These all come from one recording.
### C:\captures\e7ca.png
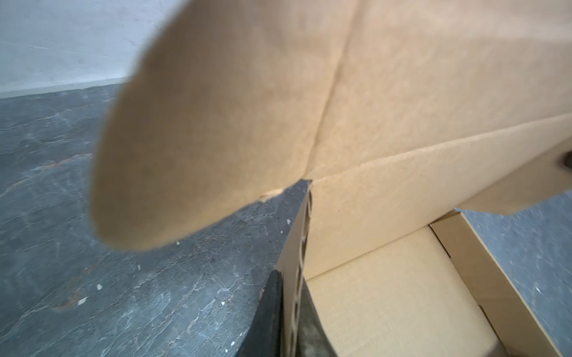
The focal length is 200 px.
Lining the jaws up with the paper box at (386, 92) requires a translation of 2 centimetres to the right and 8 centimetres up.
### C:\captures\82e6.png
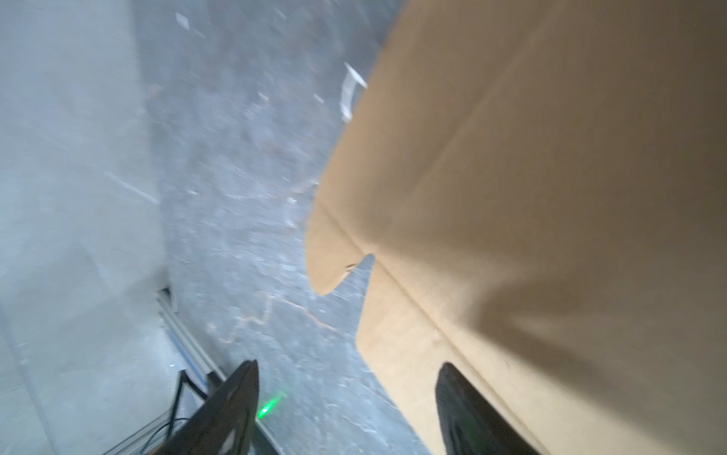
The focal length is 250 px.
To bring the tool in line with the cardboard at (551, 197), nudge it right.
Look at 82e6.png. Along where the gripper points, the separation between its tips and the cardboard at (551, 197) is 2 centimetres.
